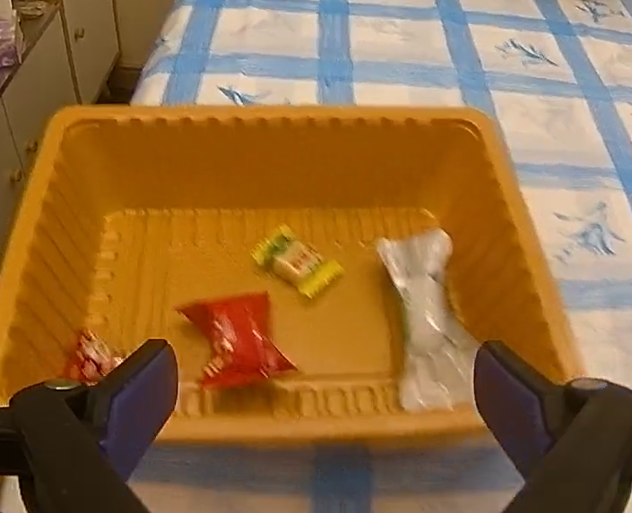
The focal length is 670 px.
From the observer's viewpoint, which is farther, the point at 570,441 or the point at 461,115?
the point at 461,115

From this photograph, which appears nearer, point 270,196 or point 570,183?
point 270,196

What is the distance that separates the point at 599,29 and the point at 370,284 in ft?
1.407

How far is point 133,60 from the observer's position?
1.621 meters

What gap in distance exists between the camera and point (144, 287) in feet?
1.269

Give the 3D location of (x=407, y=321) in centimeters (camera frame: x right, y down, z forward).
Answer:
(5.0, 3.6, 36.2)

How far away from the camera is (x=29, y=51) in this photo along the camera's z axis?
108.0cm

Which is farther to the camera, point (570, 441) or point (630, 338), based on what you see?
point (630, 338)

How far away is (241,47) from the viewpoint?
55.3 cm

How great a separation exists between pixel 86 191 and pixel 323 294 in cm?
15.7

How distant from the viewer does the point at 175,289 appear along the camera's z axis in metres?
0.387

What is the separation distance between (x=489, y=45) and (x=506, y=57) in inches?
0.86

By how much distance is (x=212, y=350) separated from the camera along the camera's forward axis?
35.9 centimetres

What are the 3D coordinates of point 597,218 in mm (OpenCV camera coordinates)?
(201, -24, 449)

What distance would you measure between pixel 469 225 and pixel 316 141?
4.19 inches

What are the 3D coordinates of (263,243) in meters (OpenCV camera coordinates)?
(-0.033, -0.008, 0.414)

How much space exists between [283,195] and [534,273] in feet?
0.559

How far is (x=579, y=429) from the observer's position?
85mm

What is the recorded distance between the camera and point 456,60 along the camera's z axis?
562mm

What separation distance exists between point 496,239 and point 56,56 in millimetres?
1111

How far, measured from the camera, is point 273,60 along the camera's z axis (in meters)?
0.542

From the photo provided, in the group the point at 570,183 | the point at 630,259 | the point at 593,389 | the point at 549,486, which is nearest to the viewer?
the point at 549,486

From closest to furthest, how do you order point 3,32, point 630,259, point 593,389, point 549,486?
1. point 549,486
2. point 593,389
3. point 630,259
4. point 3,32
